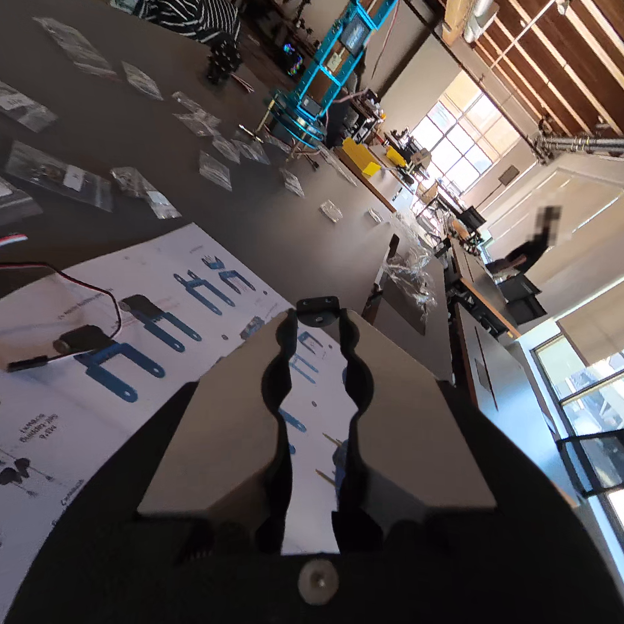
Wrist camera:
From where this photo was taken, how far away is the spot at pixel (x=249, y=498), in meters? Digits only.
0.065
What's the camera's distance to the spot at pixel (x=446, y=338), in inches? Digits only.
23.7
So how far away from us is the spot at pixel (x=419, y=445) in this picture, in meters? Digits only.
0.073
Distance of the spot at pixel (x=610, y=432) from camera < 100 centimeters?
no
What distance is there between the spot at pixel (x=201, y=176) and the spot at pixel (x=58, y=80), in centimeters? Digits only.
14.2
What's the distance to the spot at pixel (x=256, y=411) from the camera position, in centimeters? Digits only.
8.3
